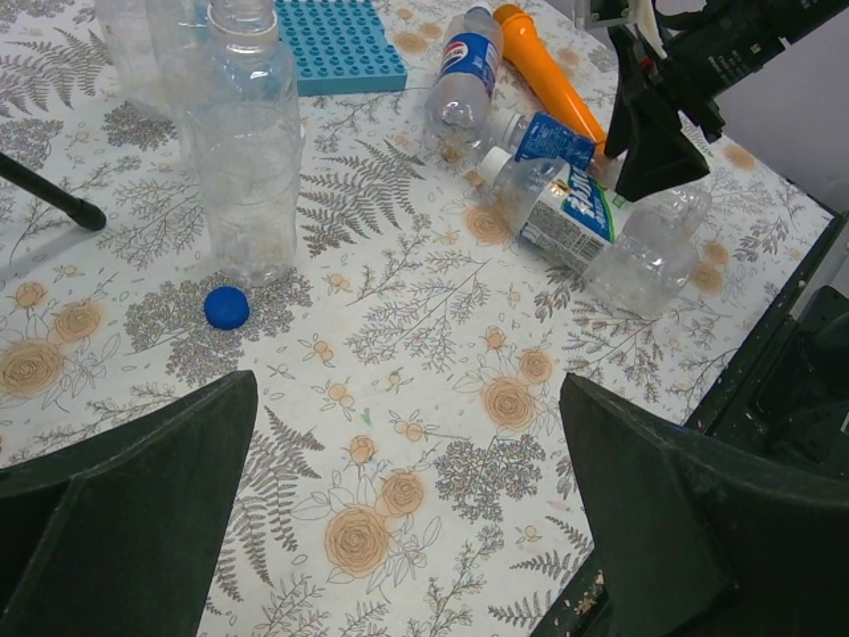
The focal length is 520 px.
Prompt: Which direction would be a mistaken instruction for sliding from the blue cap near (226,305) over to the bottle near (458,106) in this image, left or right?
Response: left

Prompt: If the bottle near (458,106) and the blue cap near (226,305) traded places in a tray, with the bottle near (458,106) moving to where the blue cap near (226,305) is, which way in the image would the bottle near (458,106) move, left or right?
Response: left

